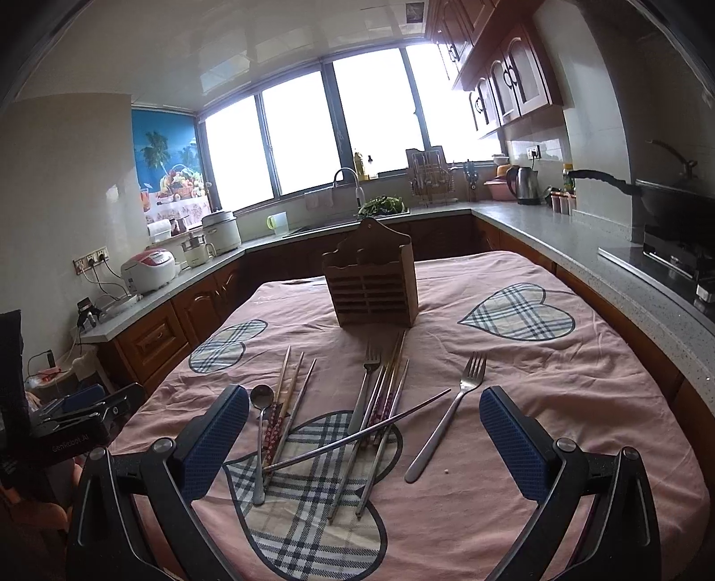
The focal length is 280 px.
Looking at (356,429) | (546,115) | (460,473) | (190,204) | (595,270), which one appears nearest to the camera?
(460,473)

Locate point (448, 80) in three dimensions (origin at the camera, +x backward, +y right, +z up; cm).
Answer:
(-144.7, 63.0, 166.8)

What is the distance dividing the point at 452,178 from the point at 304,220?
115.9 cm

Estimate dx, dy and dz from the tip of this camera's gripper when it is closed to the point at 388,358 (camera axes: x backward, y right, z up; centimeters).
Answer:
(-26.5, 3.5, -3.9)

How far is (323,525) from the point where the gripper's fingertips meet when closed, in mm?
162

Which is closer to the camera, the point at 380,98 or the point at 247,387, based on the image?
the point at 247,387

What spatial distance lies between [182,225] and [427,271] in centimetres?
198.8

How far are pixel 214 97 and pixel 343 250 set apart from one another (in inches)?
103.97

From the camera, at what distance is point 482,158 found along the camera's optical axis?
1.827m

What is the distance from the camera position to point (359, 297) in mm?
479

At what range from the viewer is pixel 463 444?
0.759ft

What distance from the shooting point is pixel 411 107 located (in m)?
1.777

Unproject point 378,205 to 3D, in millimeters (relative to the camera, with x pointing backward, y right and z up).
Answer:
(-1683, 98, 645)

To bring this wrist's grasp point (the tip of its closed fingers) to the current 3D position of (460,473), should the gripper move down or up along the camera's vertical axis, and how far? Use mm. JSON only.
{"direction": "down", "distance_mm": 112}

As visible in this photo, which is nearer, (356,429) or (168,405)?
(356,429)

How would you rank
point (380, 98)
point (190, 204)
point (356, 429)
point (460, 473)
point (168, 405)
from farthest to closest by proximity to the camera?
point (190, 204), point (380, 98), point (168, 405), point (356, 429), point (460, 473)

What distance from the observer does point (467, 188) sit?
1655 millimetres

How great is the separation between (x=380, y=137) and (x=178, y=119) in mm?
1879

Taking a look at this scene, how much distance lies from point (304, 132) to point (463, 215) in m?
1.564

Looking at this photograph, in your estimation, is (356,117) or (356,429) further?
(356,117)

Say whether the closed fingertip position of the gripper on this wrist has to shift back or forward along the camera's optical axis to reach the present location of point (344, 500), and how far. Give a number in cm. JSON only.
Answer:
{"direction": "forward", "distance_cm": 7.2}

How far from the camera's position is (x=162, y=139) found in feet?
4.963

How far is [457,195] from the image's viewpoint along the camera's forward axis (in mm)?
1693

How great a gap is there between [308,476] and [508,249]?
957 millimetres

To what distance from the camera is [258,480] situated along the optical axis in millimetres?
229

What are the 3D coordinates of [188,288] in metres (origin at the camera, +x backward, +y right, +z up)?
(-1.177, -0.873, 0.091)

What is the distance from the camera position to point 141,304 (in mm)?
955
